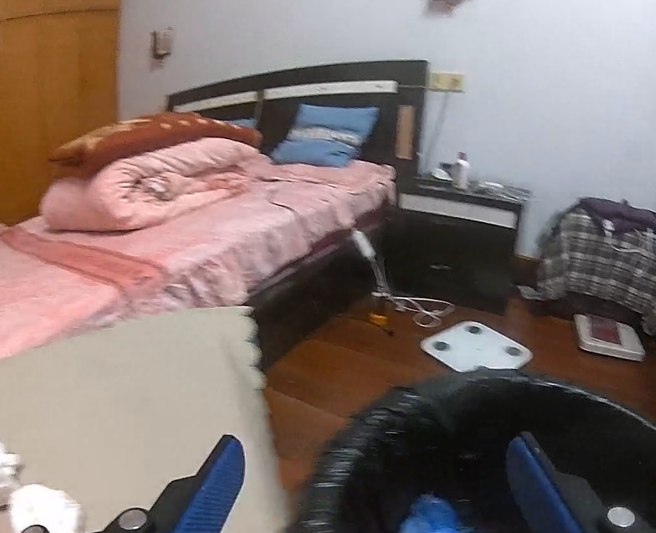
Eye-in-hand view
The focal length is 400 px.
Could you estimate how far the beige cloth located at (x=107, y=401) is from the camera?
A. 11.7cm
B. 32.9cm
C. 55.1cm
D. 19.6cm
B.
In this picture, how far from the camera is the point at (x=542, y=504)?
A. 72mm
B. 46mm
A.
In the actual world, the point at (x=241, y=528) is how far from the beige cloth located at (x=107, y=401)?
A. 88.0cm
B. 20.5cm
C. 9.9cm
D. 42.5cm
B.
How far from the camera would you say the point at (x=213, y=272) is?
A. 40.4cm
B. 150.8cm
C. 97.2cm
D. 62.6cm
C.
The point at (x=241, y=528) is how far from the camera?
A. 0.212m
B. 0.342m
A.
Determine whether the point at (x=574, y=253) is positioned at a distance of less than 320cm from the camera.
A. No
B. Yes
B.
